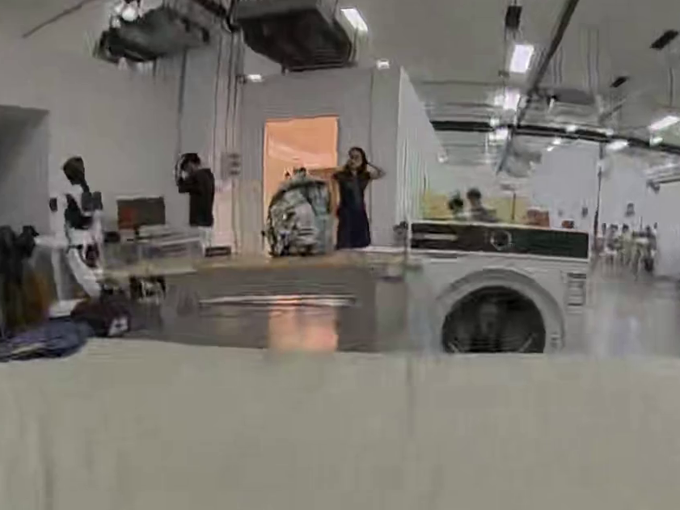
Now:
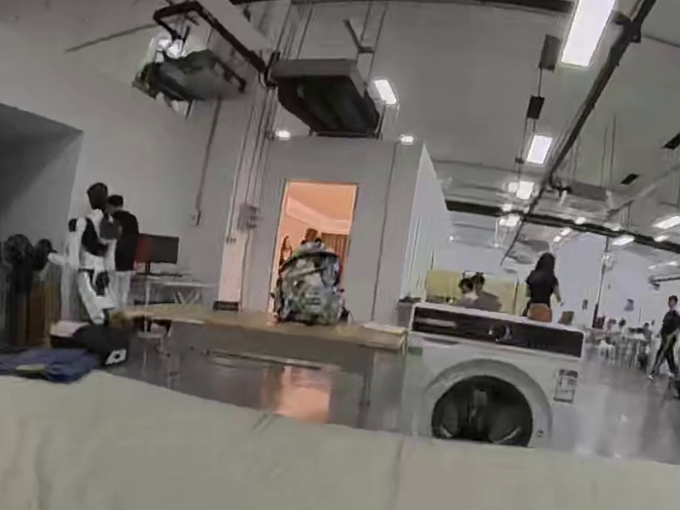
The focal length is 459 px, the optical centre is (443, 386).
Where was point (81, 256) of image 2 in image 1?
[67, 233]
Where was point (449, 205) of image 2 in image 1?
[436, 125]
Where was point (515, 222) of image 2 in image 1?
[505, 136]
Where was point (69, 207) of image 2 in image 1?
[47, 188]
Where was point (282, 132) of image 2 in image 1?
[253, 75]
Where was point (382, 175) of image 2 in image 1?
[362, 103]
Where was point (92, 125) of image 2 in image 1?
[58, 103]
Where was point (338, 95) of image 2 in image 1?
[306, 29]
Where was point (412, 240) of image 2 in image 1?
[402, 162]
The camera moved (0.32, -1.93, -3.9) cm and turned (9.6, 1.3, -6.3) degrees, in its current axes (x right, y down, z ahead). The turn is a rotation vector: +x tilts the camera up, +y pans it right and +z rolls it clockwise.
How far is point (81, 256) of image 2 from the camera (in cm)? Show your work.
Same point in image 1: (67, 233)
Lens distortion: too large to triangulate
Estimated depth ≈ 296.2 cm
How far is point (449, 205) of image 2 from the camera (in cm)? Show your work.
Same point in image 1: (436, 125)
Lens distortion: too large to triangulate
Estimated depth ≈ 798.5 cm
